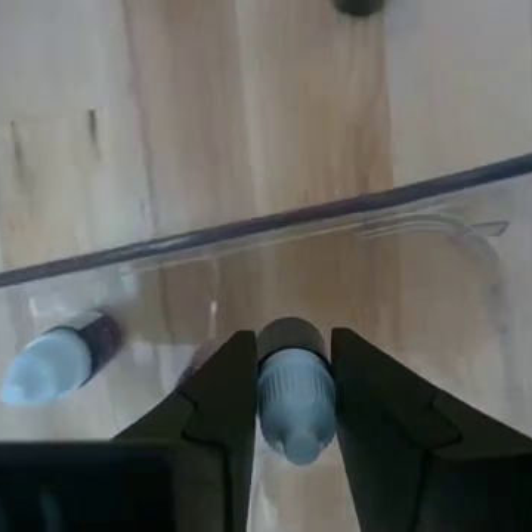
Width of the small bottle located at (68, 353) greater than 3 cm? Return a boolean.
false
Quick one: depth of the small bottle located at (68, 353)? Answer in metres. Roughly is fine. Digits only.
0.13
